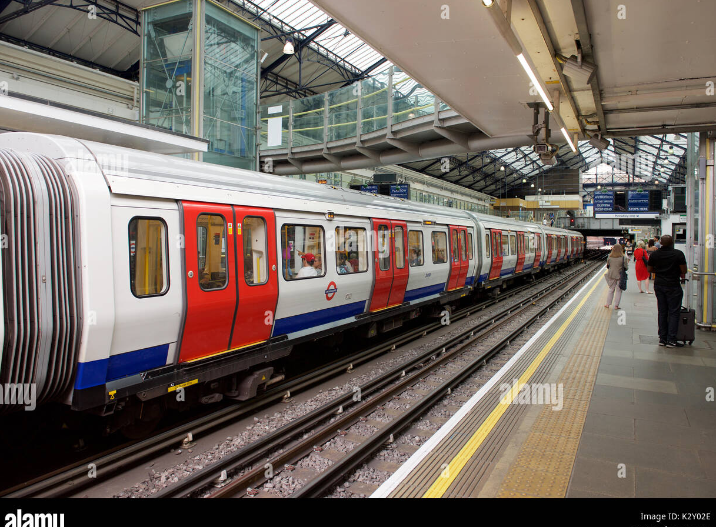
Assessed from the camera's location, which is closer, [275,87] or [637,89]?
[637,89]

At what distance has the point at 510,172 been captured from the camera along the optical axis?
4650cm

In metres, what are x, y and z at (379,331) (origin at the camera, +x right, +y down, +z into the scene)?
(0.46, 1.45, 10.02)

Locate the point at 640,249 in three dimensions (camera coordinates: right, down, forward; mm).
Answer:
(9143, -462, 15223)

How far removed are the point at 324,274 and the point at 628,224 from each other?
1926 inches

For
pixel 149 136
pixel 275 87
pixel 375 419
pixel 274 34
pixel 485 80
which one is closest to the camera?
pixel 375 419

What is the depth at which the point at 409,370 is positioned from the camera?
817 centimetres

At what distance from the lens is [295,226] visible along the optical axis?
6.69 meters

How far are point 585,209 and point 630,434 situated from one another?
5477 cm

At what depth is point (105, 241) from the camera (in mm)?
4271

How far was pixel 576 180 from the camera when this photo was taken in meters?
57.4

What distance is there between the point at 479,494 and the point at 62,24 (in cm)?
2355

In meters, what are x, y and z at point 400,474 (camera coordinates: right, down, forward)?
(0.40, 1.94, 4.31)

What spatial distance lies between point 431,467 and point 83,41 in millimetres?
23560

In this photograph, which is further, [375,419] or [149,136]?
[149,136]

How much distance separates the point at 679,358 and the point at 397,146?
1154 cm

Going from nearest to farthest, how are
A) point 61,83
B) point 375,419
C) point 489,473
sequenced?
1. point 489,473
2. point 375,419
3. point 61,83

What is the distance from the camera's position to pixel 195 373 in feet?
17.1

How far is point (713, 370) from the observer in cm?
711

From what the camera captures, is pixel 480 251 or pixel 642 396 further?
pixel 480 251

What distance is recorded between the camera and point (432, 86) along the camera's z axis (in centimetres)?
746

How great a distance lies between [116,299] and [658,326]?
9394 mm

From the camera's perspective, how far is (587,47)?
5717mm
